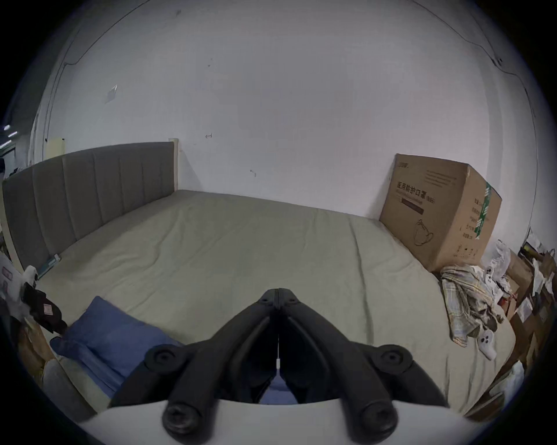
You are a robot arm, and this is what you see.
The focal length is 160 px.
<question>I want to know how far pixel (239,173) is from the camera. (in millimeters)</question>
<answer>About 1016 millimeters.</answer>
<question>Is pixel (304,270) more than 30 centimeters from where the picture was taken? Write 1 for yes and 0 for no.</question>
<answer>1</answer>
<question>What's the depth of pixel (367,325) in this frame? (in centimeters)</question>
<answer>About 29.1 centimeters.</answer>
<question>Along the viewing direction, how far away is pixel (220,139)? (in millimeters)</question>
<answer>About 934 millimeters.</answer>
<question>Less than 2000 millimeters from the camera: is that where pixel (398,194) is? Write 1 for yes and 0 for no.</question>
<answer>1</answer>
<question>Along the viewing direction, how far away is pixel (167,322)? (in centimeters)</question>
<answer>About 23.4 centimeters.</answer>
